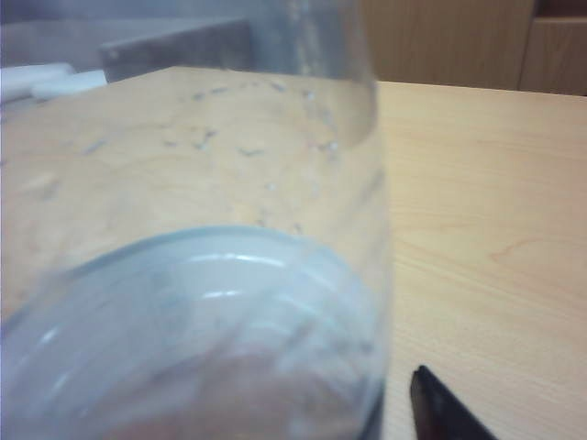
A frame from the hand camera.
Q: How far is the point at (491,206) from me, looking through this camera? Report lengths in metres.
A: 0.36 m.
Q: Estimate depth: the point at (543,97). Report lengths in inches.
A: 25 in.
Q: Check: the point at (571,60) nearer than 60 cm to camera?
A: No.
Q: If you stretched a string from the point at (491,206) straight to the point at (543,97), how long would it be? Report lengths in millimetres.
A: 378 mm.
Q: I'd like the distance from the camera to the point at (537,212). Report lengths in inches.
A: 14 in.
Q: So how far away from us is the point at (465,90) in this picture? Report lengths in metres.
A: 0.68 m.
